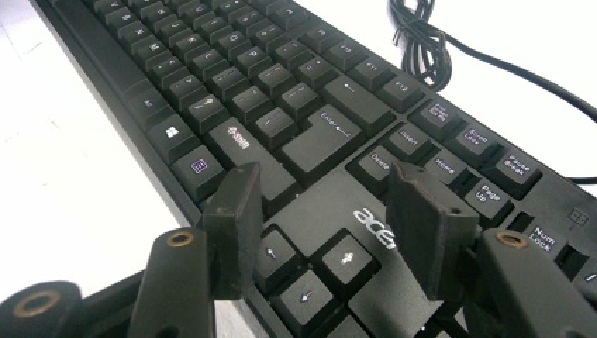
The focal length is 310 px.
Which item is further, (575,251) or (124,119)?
(124,119)

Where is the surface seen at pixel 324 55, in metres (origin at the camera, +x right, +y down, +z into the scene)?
(0.014, -0.061, 0.166)

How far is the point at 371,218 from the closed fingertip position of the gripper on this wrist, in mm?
24

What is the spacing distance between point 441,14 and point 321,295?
219 mm

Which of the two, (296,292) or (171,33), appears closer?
(296,292)

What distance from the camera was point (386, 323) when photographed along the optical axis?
0.100 m

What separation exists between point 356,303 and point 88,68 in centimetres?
18.3

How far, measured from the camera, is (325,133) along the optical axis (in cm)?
13.5

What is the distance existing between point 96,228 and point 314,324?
103mm

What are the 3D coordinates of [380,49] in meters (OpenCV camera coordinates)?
(0.054, -0.078, 0.200)

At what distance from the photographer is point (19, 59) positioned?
0.194m

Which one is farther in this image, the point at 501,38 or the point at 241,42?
the point at 501,38

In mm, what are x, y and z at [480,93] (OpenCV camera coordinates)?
(107, -44, 179)

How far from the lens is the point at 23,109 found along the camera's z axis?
0.563 feet

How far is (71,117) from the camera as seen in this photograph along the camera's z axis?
16.8cm

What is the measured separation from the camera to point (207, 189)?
0.125 m

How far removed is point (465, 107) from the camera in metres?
0.173

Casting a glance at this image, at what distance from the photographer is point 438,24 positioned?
0.217 m

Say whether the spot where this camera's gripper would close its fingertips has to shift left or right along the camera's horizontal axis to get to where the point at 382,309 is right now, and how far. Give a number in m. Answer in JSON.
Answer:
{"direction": "right", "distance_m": 0.019}

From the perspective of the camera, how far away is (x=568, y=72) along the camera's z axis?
19.0cm

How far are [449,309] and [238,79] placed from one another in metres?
0.132

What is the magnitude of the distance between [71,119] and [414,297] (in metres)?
0.191

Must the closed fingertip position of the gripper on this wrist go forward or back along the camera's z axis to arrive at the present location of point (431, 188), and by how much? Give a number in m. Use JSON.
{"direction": "back", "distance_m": 0.036}

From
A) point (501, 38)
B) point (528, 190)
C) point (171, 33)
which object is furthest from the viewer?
point (501, 38)

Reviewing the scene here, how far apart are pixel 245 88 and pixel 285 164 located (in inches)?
1.94

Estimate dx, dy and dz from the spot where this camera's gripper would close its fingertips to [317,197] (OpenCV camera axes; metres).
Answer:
(-0.001, 0.005, 0.011)

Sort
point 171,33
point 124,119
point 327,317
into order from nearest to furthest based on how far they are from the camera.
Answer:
point 327,317 < point 124,119 < point 171,33
